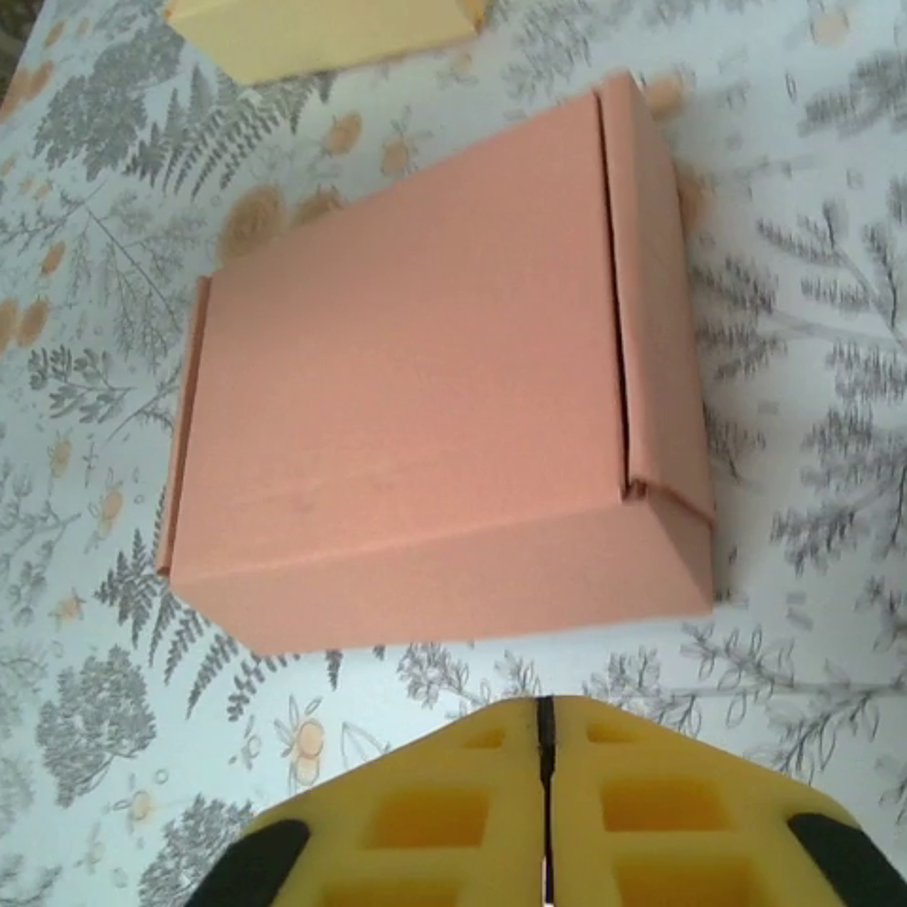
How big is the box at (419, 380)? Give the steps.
Actual span ≈ 12.2 cm
Edge pixels: (397, 185), (448, 637)
Apparent span = √((448 − 397)² + (637 − 185)²) = 455 px
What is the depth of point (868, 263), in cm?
17.1
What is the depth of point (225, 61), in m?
0.330
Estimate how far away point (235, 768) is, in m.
0.229
